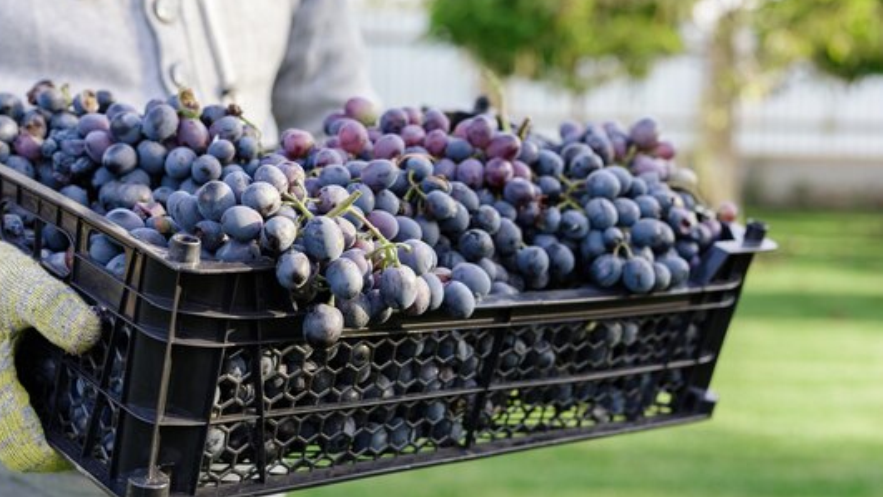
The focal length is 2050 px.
From the camera's viewpoint, the farther of pixel (20, 73) and the black plastic crate is pixel (20, 73).
From the look of it, pixel (62, 250) is 116 cm from the camera.
In this image, the depth of pixel (519, 323) is roughly 118 cm.
